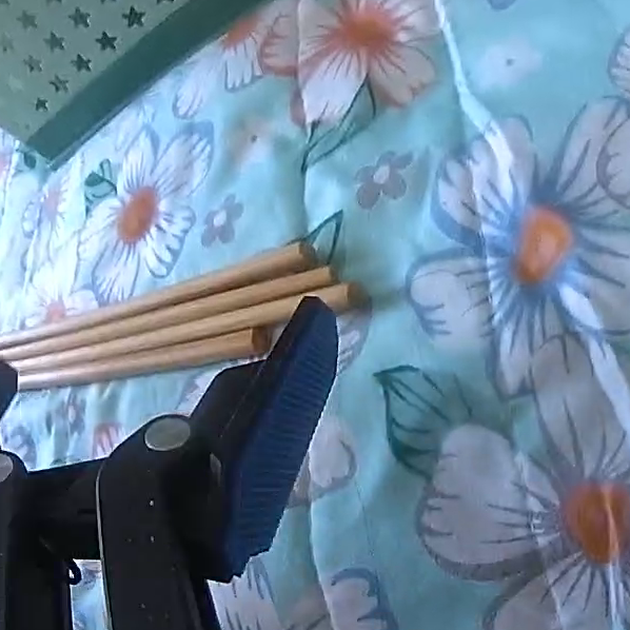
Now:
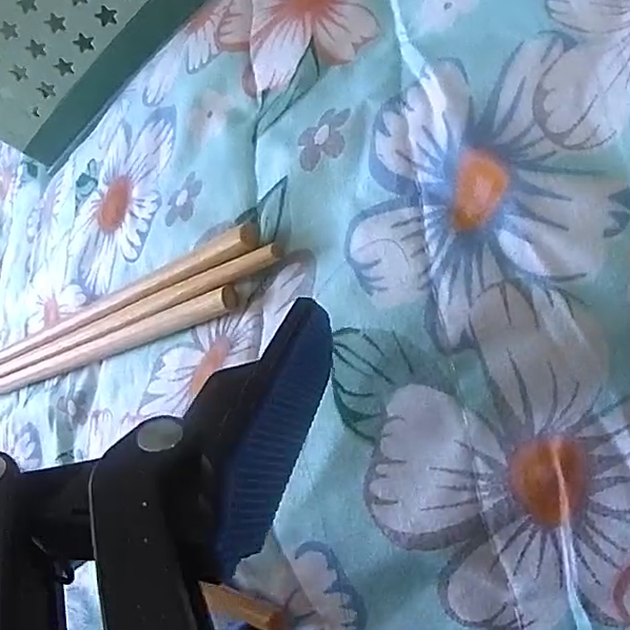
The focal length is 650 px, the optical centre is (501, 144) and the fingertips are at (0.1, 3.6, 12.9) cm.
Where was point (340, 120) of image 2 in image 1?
[402, 163]
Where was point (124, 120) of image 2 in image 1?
[149, 127]
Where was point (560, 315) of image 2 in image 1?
[611, 367]
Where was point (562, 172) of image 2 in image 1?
[621, 230]
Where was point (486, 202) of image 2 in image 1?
[550, 258]
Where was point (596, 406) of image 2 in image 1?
out of view
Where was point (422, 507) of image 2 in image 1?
[478, 540]
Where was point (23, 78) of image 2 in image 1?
[37, 70]
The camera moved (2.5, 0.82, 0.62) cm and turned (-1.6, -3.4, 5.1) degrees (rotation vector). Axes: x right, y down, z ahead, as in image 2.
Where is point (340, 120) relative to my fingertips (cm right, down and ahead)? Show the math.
Match in image 1: (402, 163)
Lens distortion: small
With the camera's turn undone = (402, 163) rotated by (1.6, 3.4, -5.1) degrees = (442, 152)
Shift in x = 442 − 340 = 102 px
Pixels from centre = 442 − 501 = -59 px
Depth = (focal length × move right − pixels from centre × move ahead) / shift = (650 × 2.5 − (-59) × 0.62) / 102 = (1625 − (-36.58)) / 102 = 1661.58 / 102 = 16.3 cm
Right of the camera = (x − centre x) × depth / focal length = (340 − 501) × 16.3 / 650 = -4.0 cm
Down from the camera = (y − centre y) × depth / focal length = (120 − 144) × 16.3 / 650 = -0.6 cm
From the fingertips = (right, down, depth) − fingertips = (-4.0, -0.6, 16.3) − (0.1, 3.6, 12.9) = (-4.1, -4.2, 3.4) cm
Is that point where the fingertips would close? no
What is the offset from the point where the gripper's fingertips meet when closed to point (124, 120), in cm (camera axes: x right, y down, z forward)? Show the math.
Match in image 1: (149, 127)
Lens distortion: too large to triangulate
Depth by eye ≈ 21.5 cm
Right of the camera ≈ -14.2 cm
Down from the camera ≈ -0.9 cm
From the fingertips = (right, down, depth) − fingertips = (-14.2, -0.9, 21.5) − (0.1, 3.6, 12.9) = (-14.3, -4.5, 8.6) cm
Is that point where the fingertips would close? no
